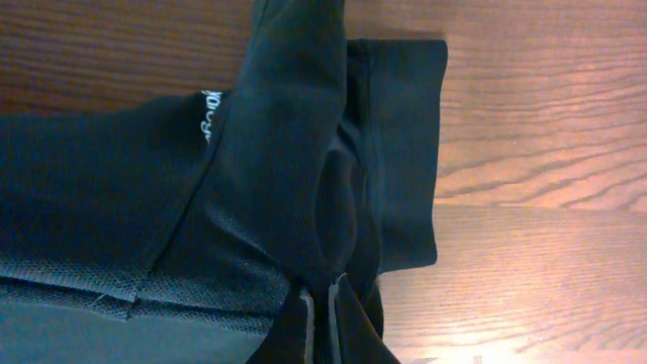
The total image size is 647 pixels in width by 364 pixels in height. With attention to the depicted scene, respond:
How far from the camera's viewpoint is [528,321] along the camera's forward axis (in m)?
0.358

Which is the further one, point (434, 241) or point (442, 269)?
point (442, 269)

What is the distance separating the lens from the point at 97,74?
0.757 ft

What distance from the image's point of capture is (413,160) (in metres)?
0.276

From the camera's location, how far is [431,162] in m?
0.281

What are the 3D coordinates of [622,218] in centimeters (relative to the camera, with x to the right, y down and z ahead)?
(30.9, 3.9, 33.3)

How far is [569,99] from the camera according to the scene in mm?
286

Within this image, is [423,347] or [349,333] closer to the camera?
[349,333]

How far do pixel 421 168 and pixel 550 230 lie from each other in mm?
162

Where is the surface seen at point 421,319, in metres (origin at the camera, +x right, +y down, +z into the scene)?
(0.104, 0.143, 0.336)

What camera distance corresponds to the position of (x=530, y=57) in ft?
0.884

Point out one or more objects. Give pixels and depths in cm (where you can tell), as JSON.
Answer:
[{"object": "sleeve hem", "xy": [404, 152], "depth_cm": 27.1}, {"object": "small white logo", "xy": [205, 115]}]

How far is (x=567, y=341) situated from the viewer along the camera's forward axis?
1.232ft

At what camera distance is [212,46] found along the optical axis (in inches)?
9.26

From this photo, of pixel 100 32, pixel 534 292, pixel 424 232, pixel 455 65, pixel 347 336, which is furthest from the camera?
pixel 534 292

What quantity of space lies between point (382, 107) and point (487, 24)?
0.107m

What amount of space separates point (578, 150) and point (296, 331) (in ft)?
1.133

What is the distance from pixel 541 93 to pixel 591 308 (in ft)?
0.859
